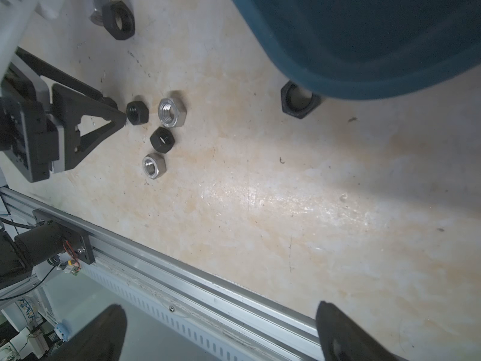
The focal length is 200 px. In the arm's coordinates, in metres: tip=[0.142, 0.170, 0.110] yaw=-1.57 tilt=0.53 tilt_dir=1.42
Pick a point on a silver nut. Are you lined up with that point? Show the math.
Silver nut: pixel (172, 112)
Spot straight below the gripper: (281, 214)
Offset right in the image ≈ -0.112 m
Offset up in the image ≈ 0.075 m
Image right, in the arm's axes = (cos(yaw), sin(yaw)) = (cos(-1.57), sin(-1.57)) = (0.001, -1.000)
Image up, in the arm's axes = (-sin(yaw), cos(yaw)) = (1.000, 0.001)
Move = offset right · image right + offset up · image up = -0.112 · (0.001, -1.000) + 0.075 · (1.000, 0.001) = (0.075, 0.112) m
Target = tip + move = (0.142, 0.170) + (0.075, 0.112) = (0.217, 0.282) m
Length of the move = √(0.075² + 0.112²) = 0.135 m
Lined up (within 0.02 m)? 0.135 ≥ 0.02, so no
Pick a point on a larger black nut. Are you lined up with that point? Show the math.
Larger black nut: pixel (118, 20)
Spot straight below the gripper: (281, 214)
Offset right in the image ≈ -0.157 m
Offset up in the image ≈ 0.147 m
Image right, in the arm's axes = (cos(yaw), sin(yaw)) = (cos(-1.57), sin(-1.57)) = (0.001, -1.000)
Image up, in the arm's axes = (-sin(yaw), cos(yaw)) = (1.000, 0.001)
Move = offset right · image right + offset up · image up = -0.157 · (0.001, -1.000) + 0.147 · (1.000, 0.001) = (0.147, 0.157) m
Target = tip + move = (0.142, 0.170) + (0.147, 0.157) = (0.289, 0.327) m
Length of the move = √(0.147² + 0.157²) = 0.215 m
Lined up (within 0.02 m)? 0.215 ≥ 0.02, so no
